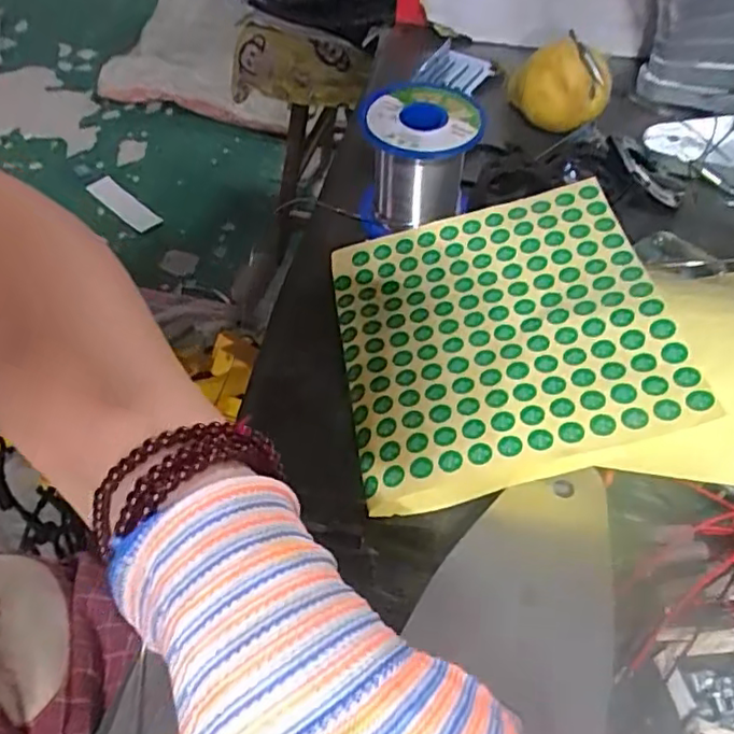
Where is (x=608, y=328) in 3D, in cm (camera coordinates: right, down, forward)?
(10.3, -1.6, 28.3)

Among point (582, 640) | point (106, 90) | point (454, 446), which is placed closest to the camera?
point (582, 640)

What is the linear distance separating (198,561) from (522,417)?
6.40 inches

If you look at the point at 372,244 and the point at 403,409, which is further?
the point at 372,244

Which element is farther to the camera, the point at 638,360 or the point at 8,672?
the point at 8,672

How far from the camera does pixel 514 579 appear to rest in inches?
9.89

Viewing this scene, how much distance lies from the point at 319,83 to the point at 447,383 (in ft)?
3.186

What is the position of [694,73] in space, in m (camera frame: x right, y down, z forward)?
(0.232, -0.207, 0.468)

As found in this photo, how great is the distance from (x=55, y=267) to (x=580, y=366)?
8.03 inches

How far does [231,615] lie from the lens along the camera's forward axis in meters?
0.133

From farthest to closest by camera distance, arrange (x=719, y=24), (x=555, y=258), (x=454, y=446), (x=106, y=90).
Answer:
(x=106, y=90), (x=719, y=24), (x=555, y=258), (x=454, y=446)

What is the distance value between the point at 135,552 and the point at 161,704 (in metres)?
0.118

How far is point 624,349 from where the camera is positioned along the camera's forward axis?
10.87 inches

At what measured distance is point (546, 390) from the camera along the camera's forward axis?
27.5 centimetres

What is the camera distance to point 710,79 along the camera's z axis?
464 millimetres

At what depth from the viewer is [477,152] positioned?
0.433 m

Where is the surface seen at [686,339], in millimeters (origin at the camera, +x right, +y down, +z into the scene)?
(129, -11, 267)

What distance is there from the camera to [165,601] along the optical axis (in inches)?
5.57

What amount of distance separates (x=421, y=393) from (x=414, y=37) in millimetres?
406

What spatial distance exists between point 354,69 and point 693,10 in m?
0.673

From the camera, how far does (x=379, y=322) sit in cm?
32.8

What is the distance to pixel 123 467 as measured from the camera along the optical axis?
164 millimetres

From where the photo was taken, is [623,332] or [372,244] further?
[372,244]
